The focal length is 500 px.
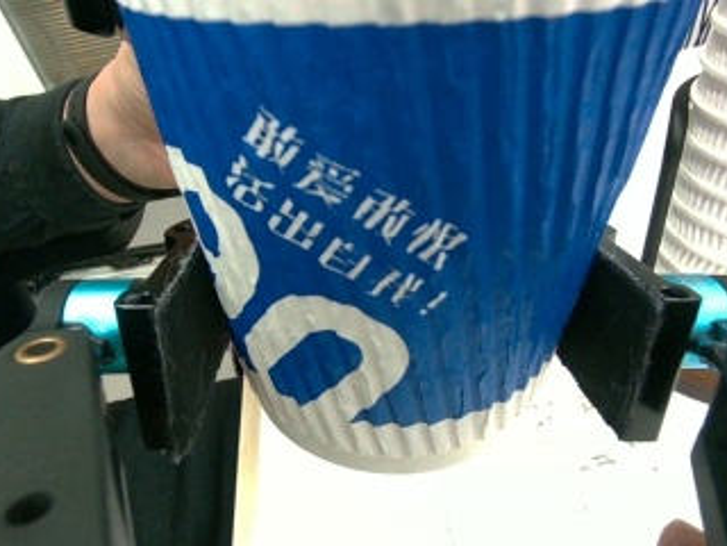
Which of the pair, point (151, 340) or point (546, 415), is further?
point (546, 415)

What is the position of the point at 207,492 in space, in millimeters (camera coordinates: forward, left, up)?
(313, 100, -141)

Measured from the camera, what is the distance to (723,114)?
0.621 feet

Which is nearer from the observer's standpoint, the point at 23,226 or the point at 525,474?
the point at 525,474

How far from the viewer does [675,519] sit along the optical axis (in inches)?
7.88

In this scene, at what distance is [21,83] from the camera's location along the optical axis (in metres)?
2.179

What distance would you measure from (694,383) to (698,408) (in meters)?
0.012

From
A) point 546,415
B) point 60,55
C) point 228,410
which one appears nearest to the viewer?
point 546,415

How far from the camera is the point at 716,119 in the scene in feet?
0.630

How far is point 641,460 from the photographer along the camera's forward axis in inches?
8.86

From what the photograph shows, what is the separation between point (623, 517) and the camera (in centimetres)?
20.7

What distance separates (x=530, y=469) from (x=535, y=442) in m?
0.015

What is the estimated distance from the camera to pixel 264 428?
27.0cm

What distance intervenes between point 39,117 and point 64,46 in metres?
2.508

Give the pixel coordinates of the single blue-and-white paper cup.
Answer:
[375, 228]

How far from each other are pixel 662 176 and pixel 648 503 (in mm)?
138

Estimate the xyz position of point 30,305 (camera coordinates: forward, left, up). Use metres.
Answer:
(0.398, 0.277, -0.027)

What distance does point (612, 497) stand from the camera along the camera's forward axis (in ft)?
0.703
